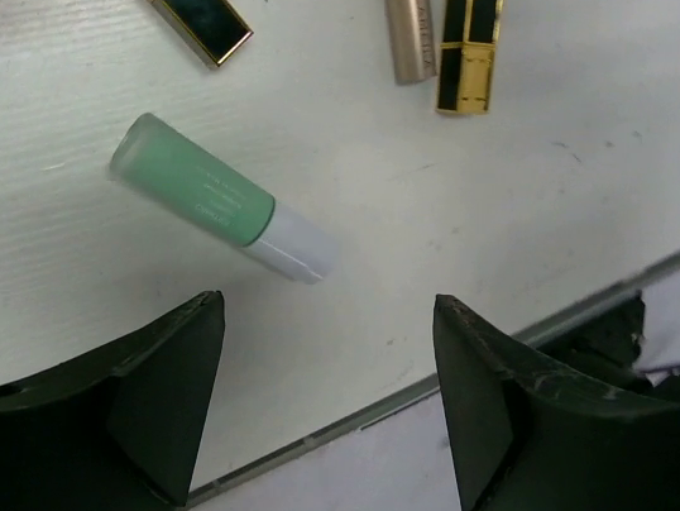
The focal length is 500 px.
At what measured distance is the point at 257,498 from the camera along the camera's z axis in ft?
1.076

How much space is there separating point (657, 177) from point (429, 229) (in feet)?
0.777

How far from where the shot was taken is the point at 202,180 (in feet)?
0.728

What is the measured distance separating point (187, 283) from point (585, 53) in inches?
11.90

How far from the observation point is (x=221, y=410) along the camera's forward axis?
298 millimetres

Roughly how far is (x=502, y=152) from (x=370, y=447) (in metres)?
0.226

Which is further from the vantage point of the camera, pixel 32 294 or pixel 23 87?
pixel 32 294

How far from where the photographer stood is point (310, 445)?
337 millimetres

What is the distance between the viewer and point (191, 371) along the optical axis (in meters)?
0.120

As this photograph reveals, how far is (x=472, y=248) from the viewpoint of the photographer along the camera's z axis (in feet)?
1.132

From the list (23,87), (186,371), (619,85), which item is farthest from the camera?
(619,85)

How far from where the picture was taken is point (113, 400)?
0.081m

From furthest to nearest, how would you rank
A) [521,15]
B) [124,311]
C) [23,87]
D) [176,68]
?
1. [521,15]
2. [124,311]
3. [176,68]
4. [23,87]

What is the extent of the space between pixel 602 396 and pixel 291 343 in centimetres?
24.3

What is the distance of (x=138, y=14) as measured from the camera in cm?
21.4

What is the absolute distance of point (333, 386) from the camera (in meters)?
0.330

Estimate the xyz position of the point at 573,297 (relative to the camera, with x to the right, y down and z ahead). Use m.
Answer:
(0.196, 0.036, 0.415)

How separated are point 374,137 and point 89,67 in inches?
5.81

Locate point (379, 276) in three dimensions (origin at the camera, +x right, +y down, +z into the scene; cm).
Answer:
(2.5, 1.3, 31.7)

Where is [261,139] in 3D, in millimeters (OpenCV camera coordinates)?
(-41, -60, 256)

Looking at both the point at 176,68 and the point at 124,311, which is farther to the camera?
the point at 124,311

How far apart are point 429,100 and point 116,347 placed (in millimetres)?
242
